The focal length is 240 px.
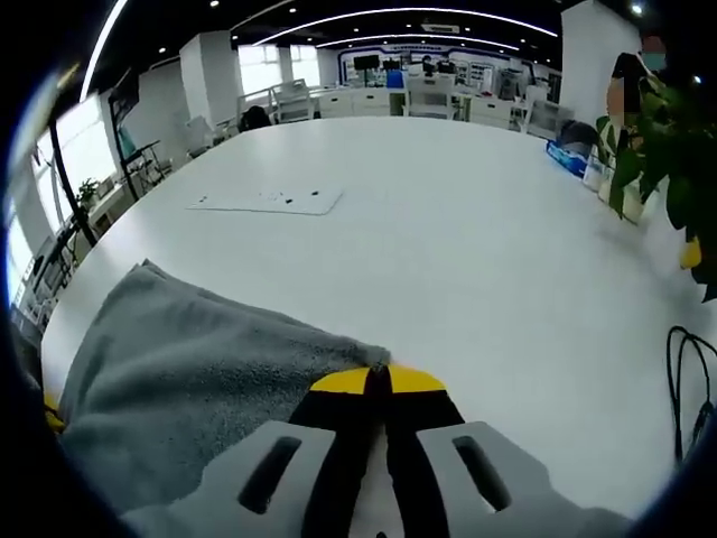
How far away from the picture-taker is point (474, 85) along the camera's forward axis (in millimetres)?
4237

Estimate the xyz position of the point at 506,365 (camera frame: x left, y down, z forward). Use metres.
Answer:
(-0.084, 0.065, 0.121)

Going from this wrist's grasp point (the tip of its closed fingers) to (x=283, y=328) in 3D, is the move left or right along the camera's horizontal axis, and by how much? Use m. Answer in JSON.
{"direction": "left", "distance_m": 0.066}

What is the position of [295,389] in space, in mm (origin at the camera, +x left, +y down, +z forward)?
(41, 68, 110)

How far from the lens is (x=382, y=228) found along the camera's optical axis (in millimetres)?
227

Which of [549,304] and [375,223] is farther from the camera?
[375,223]

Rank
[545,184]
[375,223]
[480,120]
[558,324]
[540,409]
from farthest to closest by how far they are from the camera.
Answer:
[480,120] > [545,184] > [375,223] > [558,324] > [540,409]

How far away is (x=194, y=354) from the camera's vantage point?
0.117 meters

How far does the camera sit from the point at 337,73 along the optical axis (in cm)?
498.9

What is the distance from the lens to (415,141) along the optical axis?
0.441 m

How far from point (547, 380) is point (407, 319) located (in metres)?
0.107

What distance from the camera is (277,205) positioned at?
0.278 metres

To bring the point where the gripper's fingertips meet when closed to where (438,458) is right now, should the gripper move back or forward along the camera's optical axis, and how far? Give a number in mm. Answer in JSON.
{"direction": "back", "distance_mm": 82}

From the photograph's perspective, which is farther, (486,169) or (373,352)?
(486,169)

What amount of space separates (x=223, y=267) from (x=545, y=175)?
508mm

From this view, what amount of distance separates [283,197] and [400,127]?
0.413 metres

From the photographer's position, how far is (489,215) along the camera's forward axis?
23.5cm

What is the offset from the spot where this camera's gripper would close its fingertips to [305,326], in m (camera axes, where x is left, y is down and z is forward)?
(0.053, -0.015, 0.014)

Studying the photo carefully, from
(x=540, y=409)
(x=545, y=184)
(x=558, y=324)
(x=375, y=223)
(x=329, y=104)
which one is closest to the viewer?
(x=540, y=409)

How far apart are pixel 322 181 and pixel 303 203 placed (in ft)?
0.206

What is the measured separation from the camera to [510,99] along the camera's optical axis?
2043 mm

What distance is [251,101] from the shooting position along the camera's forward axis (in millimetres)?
2072

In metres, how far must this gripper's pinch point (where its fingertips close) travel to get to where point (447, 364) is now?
0.035

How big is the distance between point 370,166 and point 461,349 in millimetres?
296

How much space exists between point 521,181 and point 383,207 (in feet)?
0.781

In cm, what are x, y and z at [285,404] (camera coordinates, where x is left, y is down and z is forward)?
(4.6, 7.6, 10.4)

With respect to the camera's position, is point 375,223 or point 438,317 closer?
point 438,317
